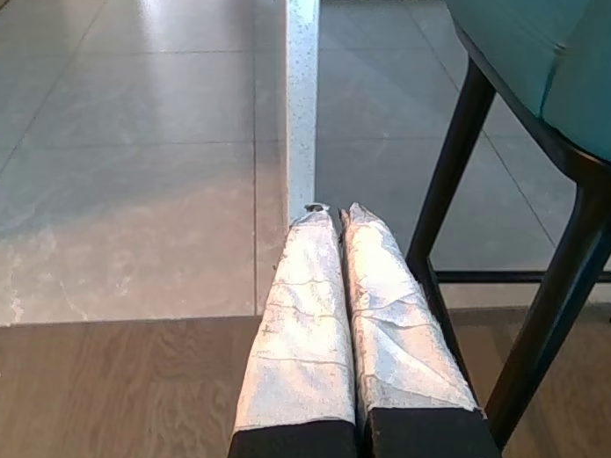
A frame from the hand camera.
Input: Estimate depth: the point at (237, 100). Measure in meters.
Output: 1.660 metres.
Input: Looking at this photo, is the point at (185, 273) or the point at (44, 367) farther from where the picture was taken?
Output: The point at (185, 273).
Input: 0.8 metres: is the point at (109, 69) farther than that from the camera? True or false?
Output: True.
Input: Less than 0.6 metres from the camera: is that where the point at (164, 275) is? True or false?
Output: False.
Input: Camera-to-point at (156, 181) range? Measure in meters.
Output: 1.339 metres.
